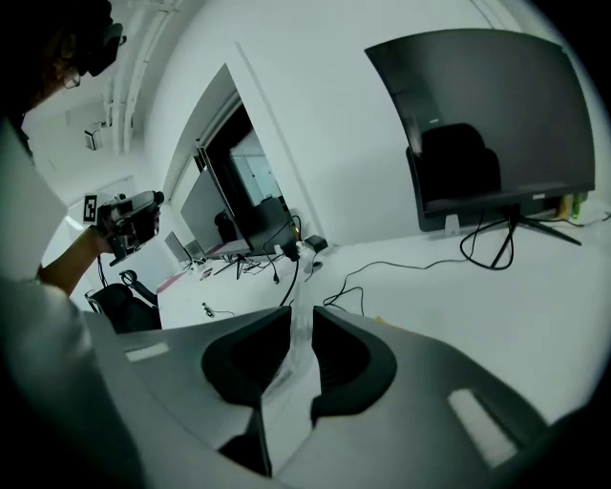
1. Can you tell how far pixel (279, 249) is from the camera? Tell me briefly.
I'd estimate 65.7 cm.
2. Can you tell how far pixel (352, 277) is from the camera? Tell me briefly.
I'd estimate 35.7 cm.
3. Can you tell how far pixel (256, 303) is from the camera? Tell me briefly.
I'd estimate 41.6 cm.
